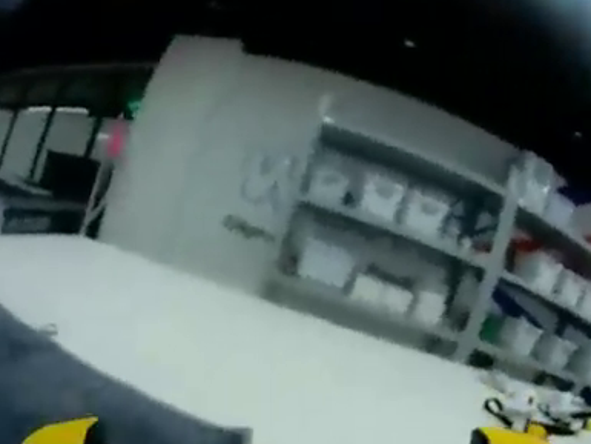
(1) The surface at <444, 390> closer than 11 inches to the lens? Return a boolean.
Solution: False
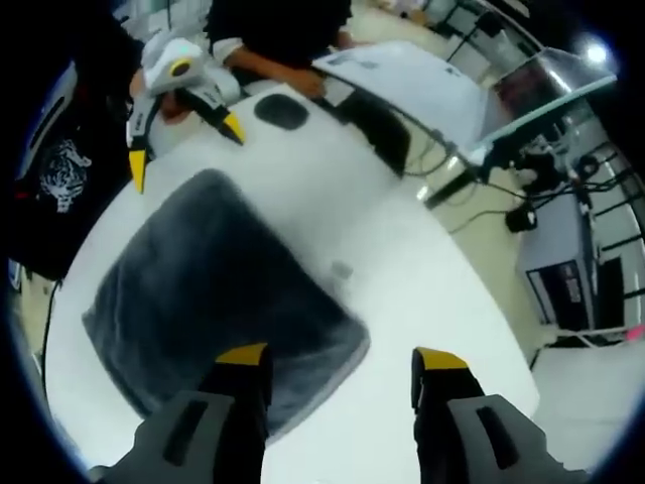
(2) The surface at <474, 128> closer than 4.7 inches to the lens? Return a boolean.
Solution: False
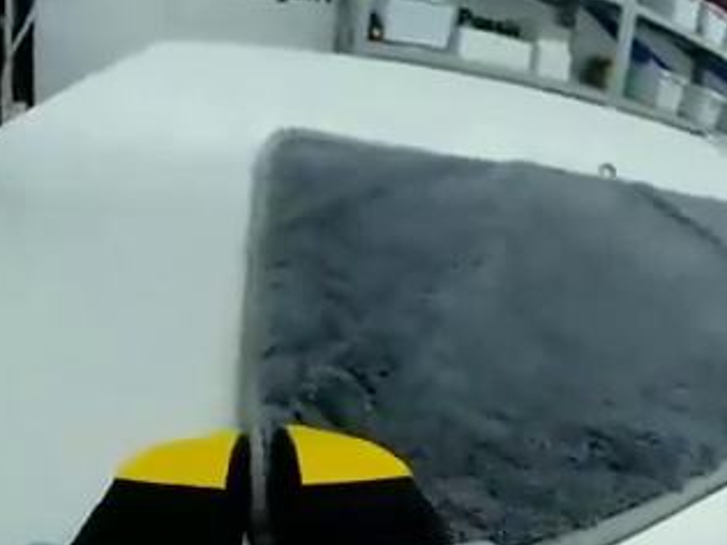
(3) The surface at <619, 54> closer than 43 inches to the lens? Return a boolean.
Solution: False
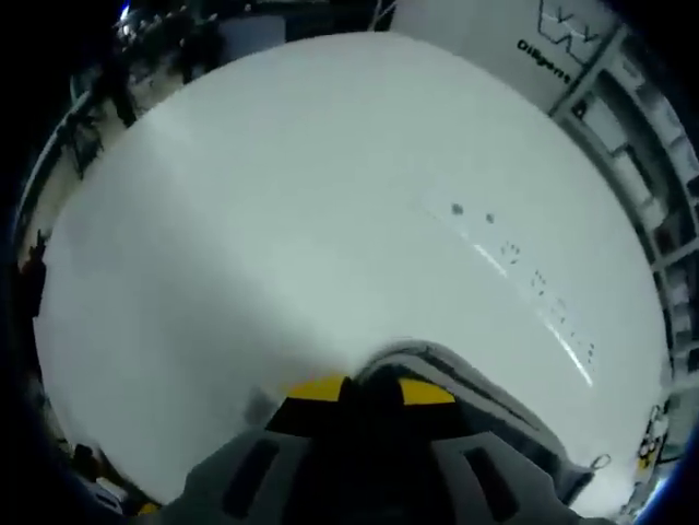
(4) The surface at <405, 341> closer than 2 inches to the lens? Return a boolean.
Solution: False
